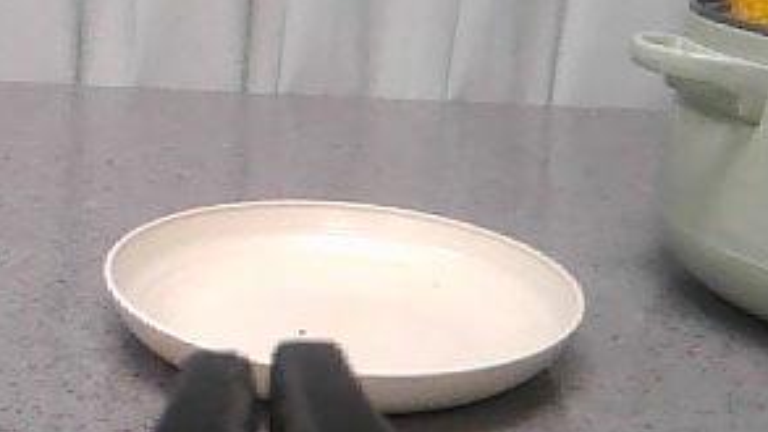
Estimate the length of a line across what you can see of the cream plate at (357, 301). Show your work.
Physical span ≈ 19.1 cm
Edge pixels: (112, 247), (565, 347)
Span in the image = √((565 - 112)² + (347 - 247)²) = 464 px
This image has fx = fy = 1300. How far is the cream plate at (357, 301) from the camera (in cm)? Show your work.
Depth = focal length · physical span / span in the image = 1300 · 19.1 / 464 = 53.5 cm
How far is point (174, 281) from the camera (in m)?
0.550
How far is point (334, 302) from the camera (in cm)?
55.6
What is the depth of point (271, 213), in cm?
61.6
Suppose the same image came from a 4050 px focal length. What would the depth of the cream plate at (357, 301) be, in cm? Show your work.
Depth = focal length · physical span / span in the image = 4050 · 19.1 / 464 = 166.7 cm
